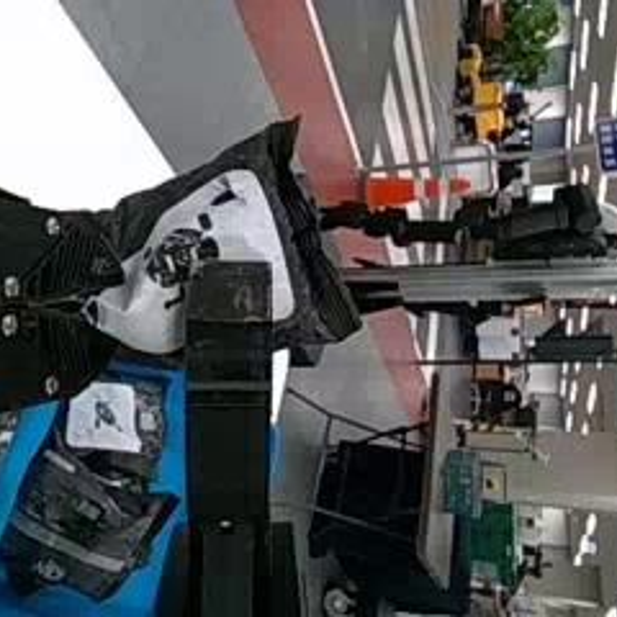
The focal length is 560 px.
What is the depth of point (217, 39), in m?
2.162
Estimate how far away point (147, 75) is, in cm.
176.3
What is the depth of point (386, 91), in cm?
482.9
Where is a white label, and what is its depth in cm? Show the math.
Position in the image: (104, 404)
Endpoints: (104, 384), (104, 448)
Apparent size = 448 - 384 = 64 px
Actual size ~ 4.9 cm
Distance = focal length * actual size / apparent size = 560 * 4.9 / 64 = 42.9 cm
